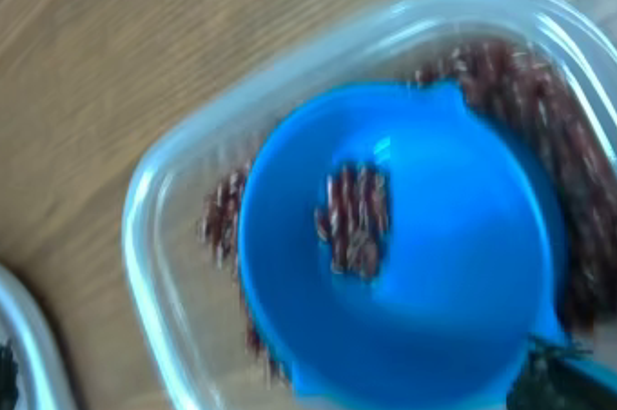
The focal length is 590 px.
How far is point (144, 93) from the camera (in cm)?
29.2
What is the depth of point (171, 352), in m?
0.197
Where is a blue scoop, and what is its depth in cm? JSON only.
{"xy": [401, 345], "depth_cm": 18.2}
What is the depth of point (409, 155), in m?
0.187
